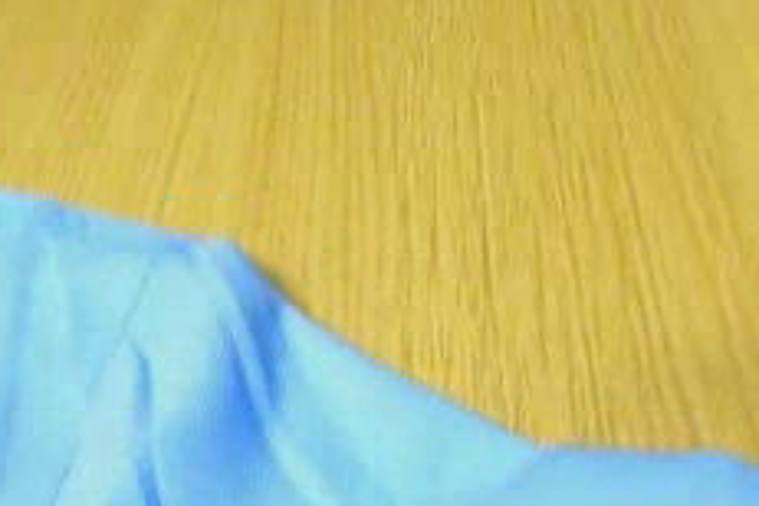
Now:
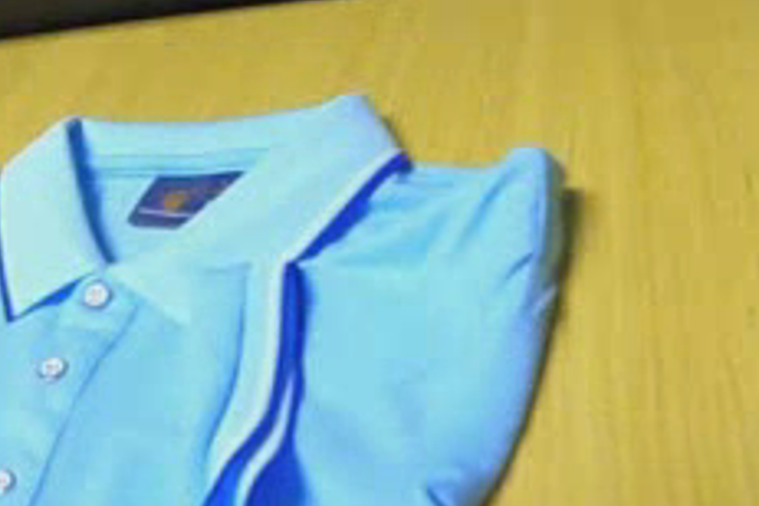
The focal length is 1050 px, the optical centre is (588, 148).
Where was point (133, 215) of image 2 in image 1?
out of view
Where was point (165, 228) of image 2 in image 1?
out of view
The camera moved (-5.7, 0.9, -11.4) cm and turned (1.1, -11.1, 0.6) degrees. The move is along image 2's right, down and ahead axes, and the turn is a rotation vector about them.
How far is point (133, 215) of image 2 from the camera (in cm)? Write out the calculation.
Match in image 1: out of view, so can't triangulate
Depth ≈ 37.4 cm
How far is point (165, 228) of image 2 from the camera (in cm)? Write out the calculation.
Match in image 1: out of view, so can't triangulate
Depth ≈ 36.7 cm
